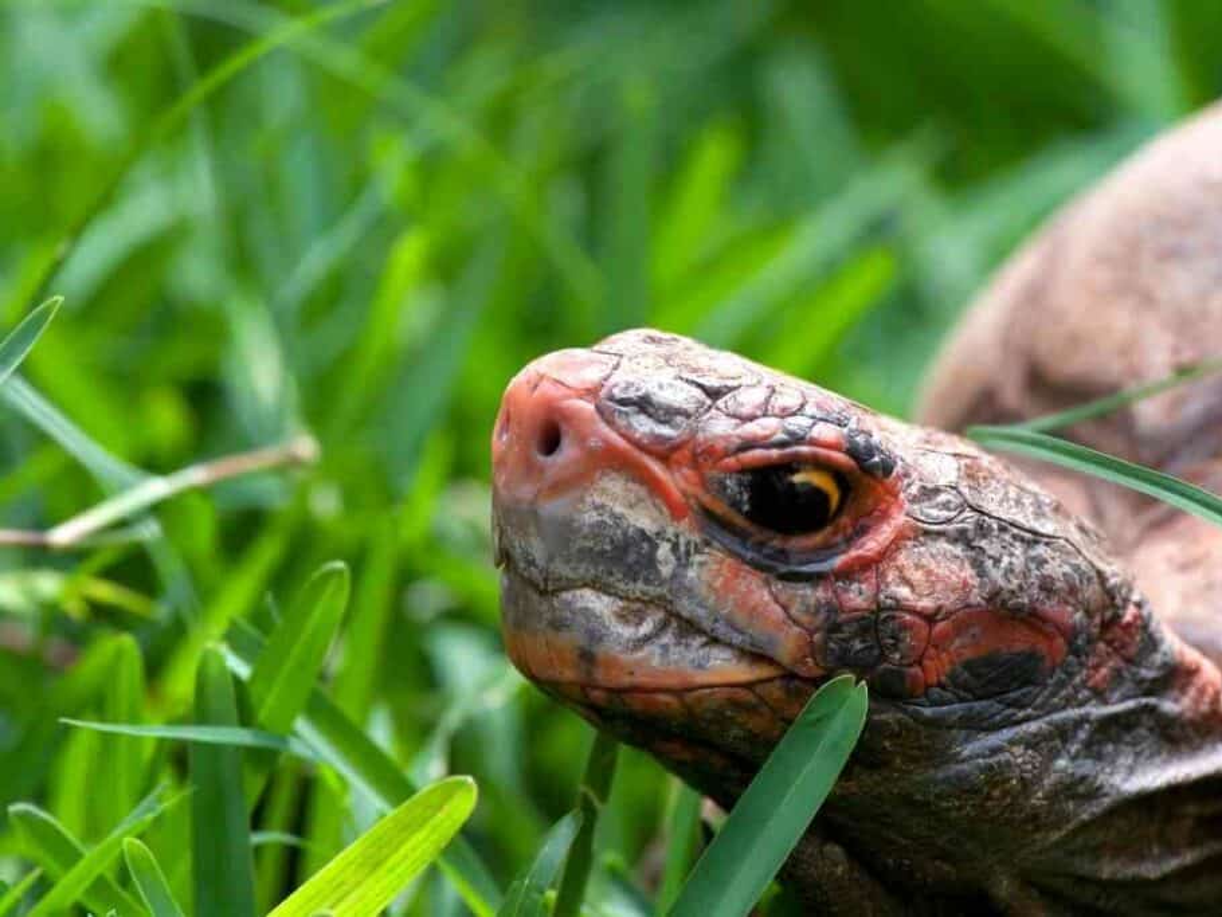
Depth reading at the blade of grass at (206, 735)?
Answer: It's roughly 0.265 m from the lens.
